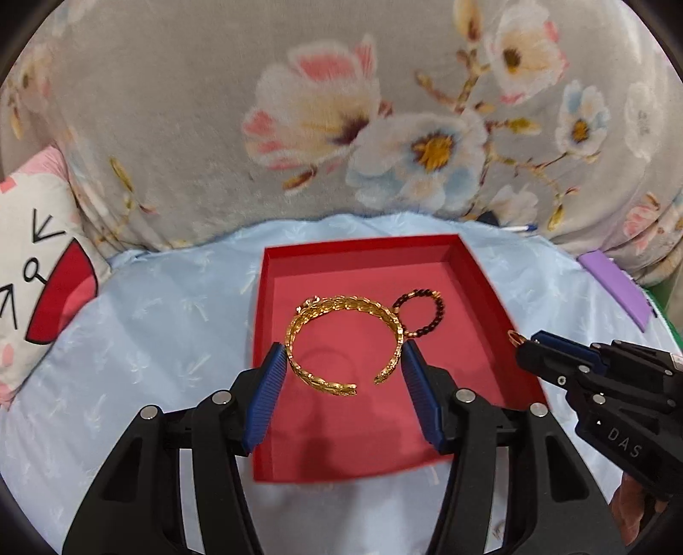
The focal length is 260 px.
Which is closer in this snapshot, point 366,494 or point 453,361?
point 366,494

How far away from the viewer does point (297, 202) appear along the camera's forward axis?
38.7 centimetres

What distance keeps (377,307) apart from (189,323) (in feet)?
0.800

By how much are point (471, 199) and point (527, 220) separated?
15.5 cm

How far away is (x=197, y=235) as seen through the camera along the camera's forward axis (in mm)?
395

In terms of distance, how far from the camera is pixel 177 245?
1.318ft

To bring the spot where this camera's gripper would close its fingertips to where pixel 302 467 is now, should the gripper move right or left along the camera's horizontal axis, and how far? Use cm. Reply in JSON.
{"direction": "left", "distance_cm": 3.2}

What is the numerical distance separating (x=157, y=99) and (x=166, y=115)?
0.098ft

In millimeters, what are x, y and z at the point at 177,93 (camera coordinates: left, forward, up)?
(206, 220, 230)

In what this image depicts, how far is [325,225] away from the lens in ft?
1.321

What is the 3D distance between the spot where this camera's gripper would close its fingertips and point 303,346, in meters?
0.136

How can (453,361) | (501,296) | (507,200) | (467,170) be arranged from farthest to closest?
1. (507,200)
2. (467,170)
3. (501,296)
4. (453,361)

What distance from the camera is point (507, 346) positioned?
0.723ft

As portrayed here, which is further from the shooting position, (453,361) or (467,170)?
(467,170)

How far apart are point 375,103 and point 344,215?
0.183 metres

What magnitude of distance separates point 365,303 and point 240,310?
203mm

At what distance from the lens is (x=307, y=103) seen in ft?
0.881

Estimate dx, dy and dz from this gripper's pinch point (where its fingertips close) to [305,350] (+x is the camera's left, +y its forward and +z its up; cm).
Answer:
(3.6, 12.3, -3.9)

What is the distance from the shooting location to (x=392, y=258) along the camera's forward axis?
0.328 m

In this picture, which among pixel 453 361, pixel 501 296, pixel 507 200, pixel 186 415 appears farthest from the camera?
pixel 507 200

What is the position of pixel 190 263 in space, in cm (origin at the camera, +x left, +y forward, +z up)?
(23.1, 35.4, 2.1)

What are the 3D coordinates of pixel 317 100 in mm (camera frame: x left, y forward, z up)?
(30, 267, 216)

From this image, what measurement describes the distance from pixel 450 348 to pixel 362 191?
10.17 inches

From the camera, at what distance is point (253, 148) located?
30.7 cm

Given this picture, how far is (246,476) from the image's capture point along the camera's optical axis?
160 millimetres

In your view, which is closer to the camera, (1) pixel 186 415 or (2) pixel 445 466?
(1) pixel 186 415

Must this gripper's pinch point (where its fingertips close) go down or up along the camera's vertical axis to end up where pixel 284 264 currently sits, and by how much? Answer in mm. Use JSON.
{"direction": "up", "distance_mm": 50}
